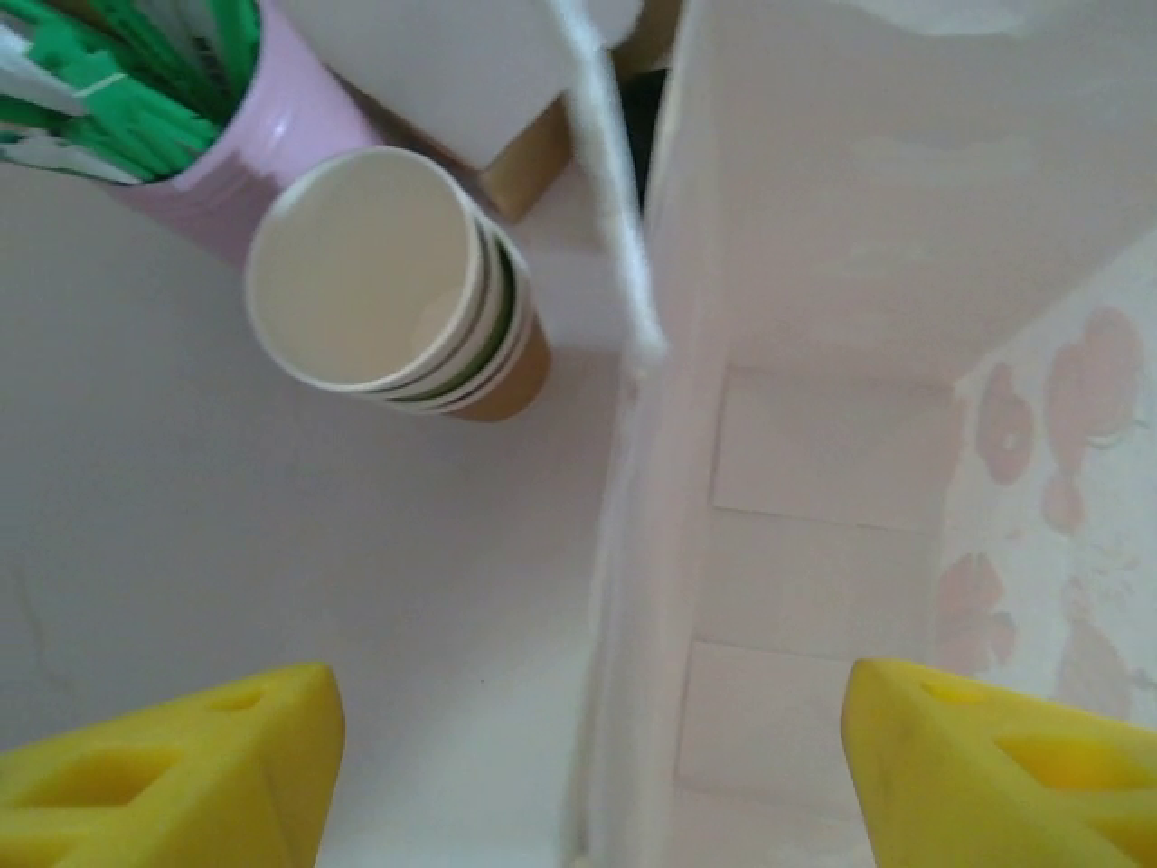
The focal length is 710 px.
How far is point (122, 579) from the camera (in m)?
0.414
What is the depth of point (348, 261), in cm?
26.1
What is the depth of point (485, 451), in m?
0.385
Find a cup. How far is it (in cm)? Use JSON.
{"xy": [367, 243], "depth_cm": 26.0}
